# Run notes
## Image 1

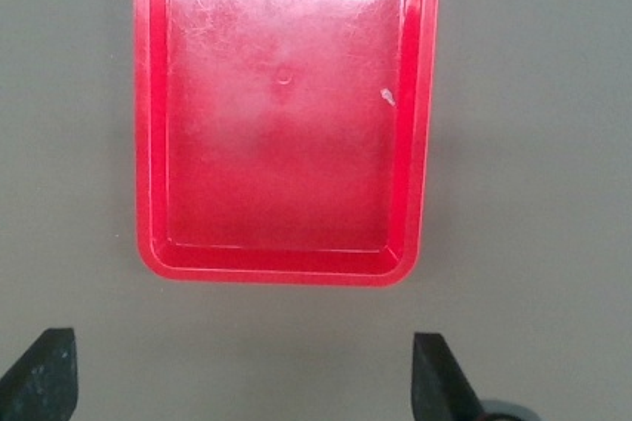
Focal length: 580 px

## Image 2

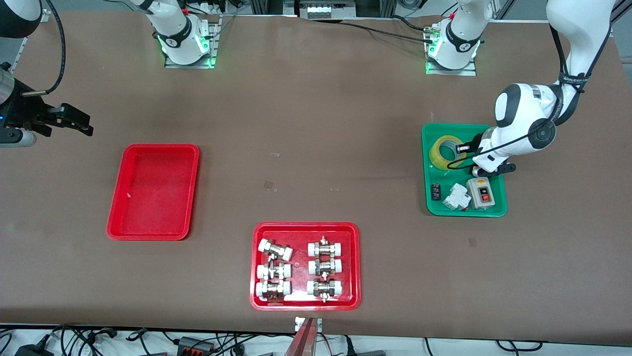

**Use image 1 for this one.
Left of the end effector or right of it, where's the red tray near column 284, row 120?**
Right

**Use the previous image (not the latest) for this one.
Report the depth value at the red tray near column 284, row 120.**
21.4 inches

